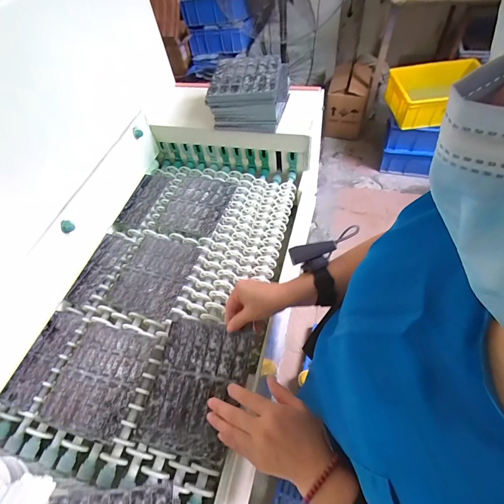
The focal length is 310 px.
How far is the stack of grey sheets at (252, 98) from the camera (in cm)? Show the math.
Endpoints: (205, 95), (288, 95)
Physical span ~ 20.5 cm
Span in pixels = 288 - 205 = 83 px
Depth = focal length * physical span / span in pixels = 310 * 20.5 / 83 = 76.6 cm
